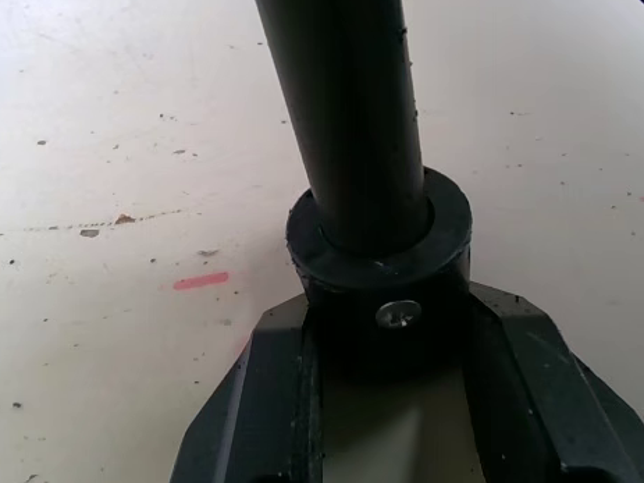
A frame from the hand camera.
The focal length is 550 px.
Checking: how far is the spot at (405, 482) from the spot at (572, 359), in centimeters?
roughly 3.2 centimeters
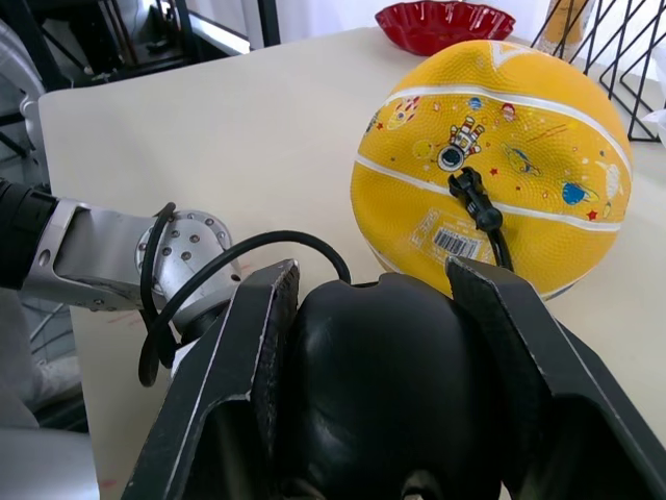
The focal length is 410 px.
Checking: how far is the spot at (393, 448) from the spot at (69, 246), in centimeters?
roughly 24.3 centimeters
